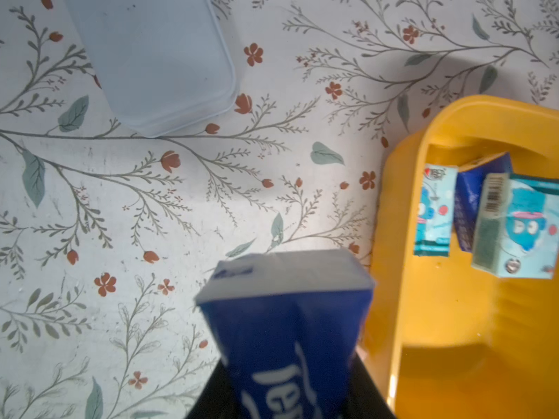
Query: Please report the distance between the lens and the spot at (57, 264).
Result: ~18.6 cm
Query: What's the range from the camera to the spot at (198, 123)?
Result: ~19.5 cm
Query: What depth would a depth sensor at the camera report for the spot at (460, 217)?
Result: ~20.6 cm
Query: Tell me the distance between the camera and the spot at (523, 157).
Result: ~20.6 cm
Query: camera to the spot at (187, 393) distance pls
Result: ~20.2 cm
